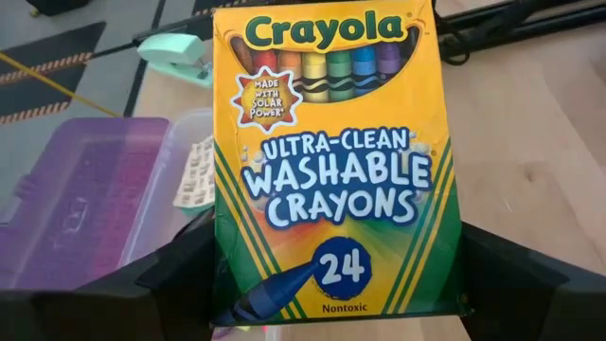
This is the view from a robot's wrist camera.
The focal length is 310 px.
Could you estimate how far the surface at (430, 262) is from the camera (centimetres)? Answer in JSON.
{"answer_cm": 8.3}
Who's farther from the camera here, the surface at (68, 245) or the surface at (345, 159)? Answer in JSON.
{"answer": "surface at (68, 245)"}
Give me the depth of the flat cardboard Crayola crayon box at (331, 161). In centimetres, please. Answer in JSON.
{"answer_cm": 8.9}
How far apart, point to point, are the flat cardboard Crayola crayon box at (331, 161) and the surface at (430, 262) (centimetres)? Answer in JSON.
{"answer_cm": 3.9}
